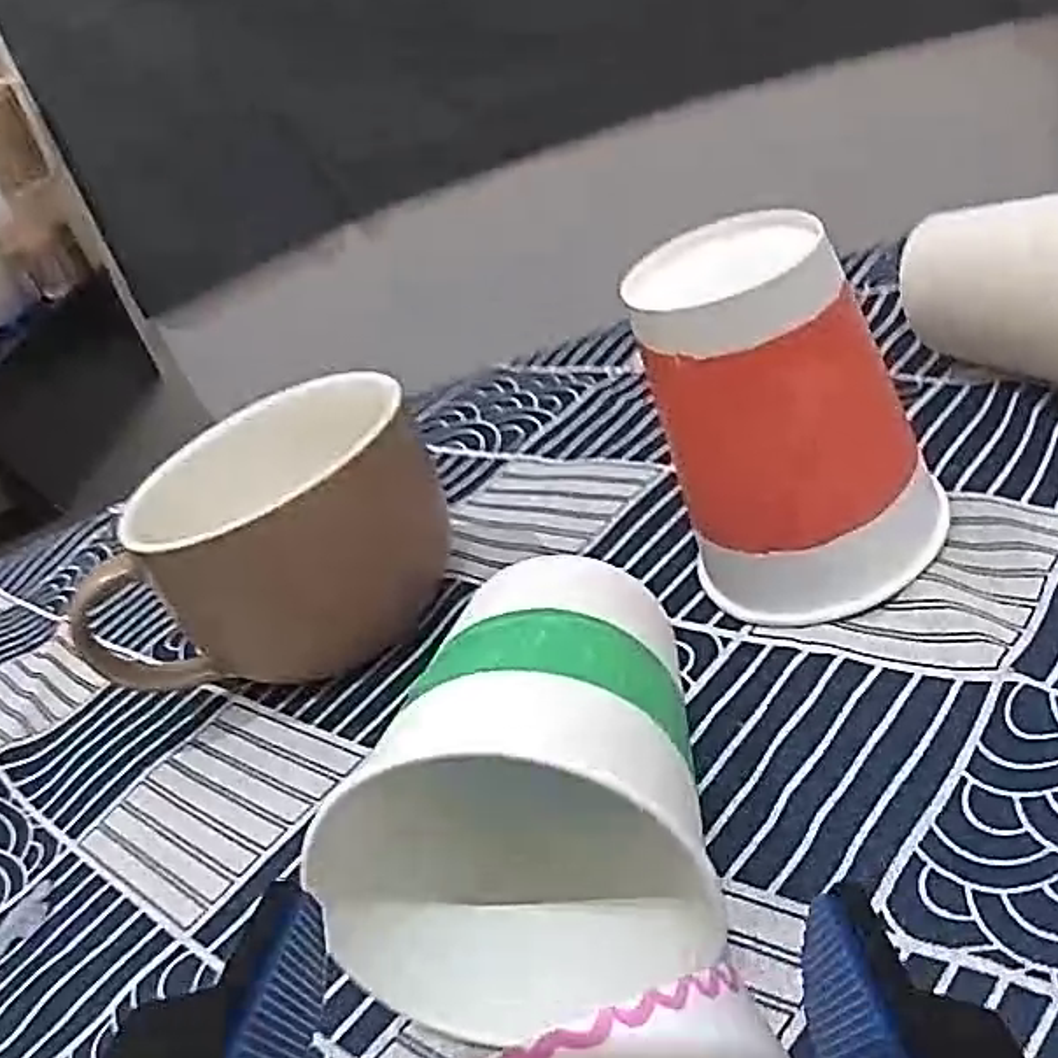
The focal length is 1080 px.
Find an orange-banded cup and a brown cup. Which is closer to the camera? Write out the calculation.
Orange-banded cup: pixel (817, 503), depth: about 26.1 cm
Brown cup: pixel (291, 535), depth: about 29.2 cm
Depths: 26.1 < 29.2
Answer: orange-banded cup
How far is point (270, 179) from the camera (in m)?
0.932
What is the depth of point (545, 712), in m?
0.180
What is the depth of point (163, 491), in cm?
34.2
